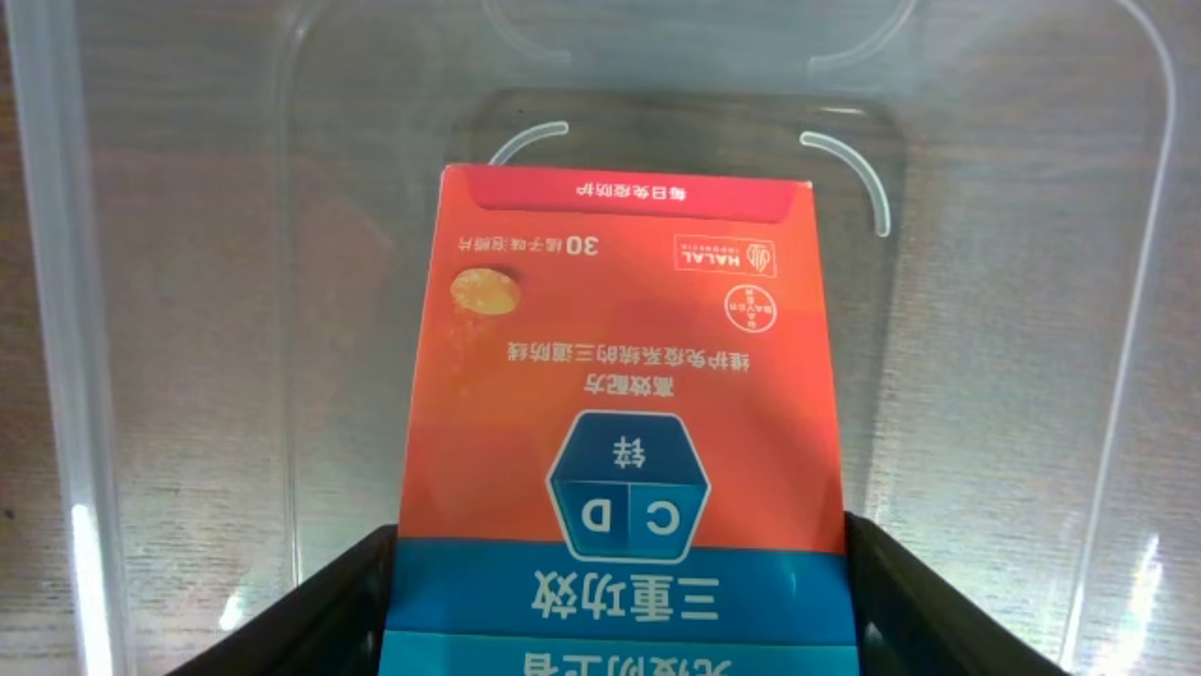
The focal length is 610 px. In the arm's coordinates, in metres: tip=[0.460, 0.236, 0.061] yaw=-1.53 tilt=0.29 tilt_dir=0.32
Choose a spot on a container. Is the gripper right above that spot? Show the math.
Container: at (244, 128)
Where the gripper would land: (593, 559)
Error right in the image ≈ -0.100 m
Error up in the image ≈ 0.079 m
Image right, in the arm's axes = (cos(yaw), sin(yaw)) = (cos(-1.53), sin(-1.53)) = (0.041, -0.999)
Image up, in the arm's axes = (-sin(yaw), cos(yaw)) = (0.999, 0.041)
Move = error right · image right + error up · image up = -0.100 · (0.041, -0.999) + 0.079 · (0.999, 0.041) = (0.075, 0.103) m
Target = tip + move = (0.460, 0.236) + (0.075, 0.103) = (0.535, 0.339) m
Distance to move = √(0.075² + 0.103²) = 0.127 m
Lined up (within 0.02 m)? 0.127 ≥ 0.02, so no
